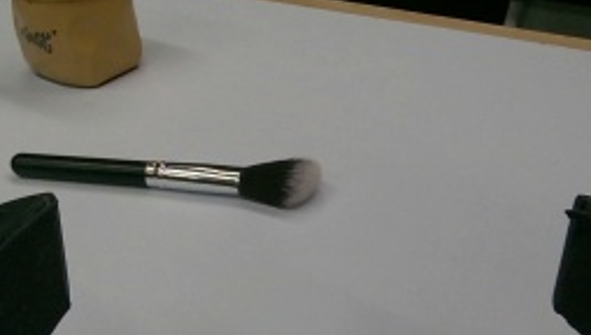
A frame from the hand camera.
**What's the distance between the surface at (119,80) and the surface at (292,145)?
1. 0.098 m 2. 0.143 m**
2.

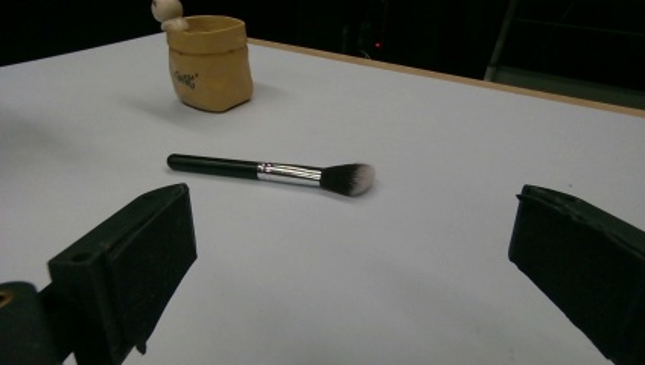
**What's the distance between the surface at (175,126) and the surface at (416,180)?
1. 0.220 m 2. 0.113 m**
1.

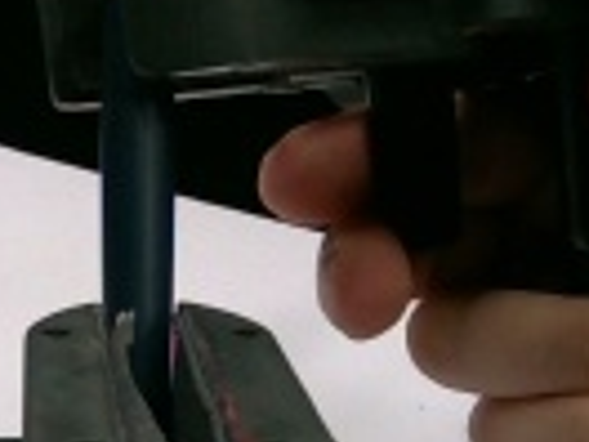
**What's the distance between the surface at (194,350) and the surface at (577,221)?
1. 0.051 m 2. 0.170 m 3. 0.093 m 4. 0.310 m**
3.

